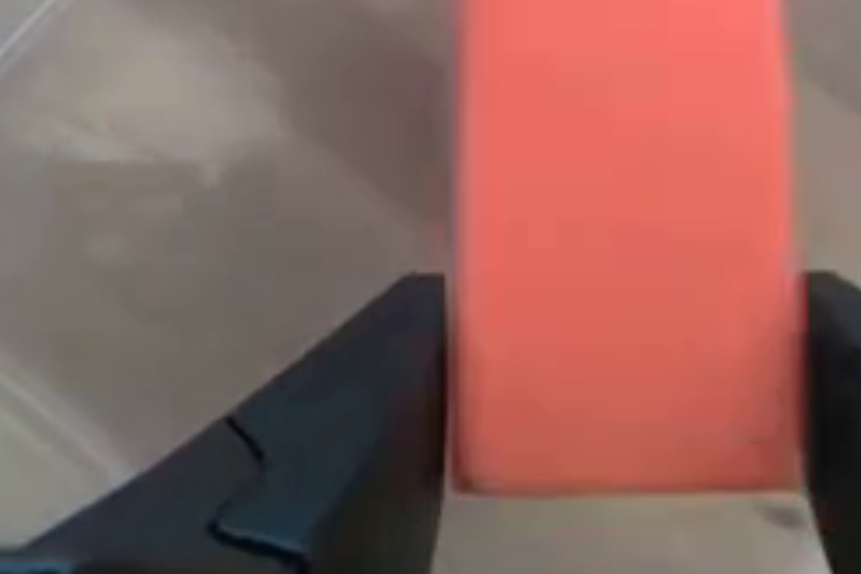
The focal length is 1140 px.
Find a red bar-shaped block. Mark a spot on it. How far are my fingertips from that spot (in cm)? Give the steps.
Where the fingertips would meet: pixel (629, 318), depth ≈ 10.9 cm
Red bar-shaped block: pixel (614, 141), depth ≈ 10.2 cm
Ahead = object depth - fingertip depth = 10.2 - 10.9 = -0.7 cm
Right of the fingertips ≈ -0.2 cm
Down from the fingertips ≈ -1.7 cm
Total distance = sqrt(ahead^2 + right^2 + down^2) = sqrt((-0.7)^2 + (-0.2)^2 + (-1.7)^2) = 1.8 cm
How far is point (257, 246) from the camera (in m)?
0.141
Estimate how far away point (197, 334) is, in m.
0.140
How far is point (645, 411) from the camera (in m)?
0.097
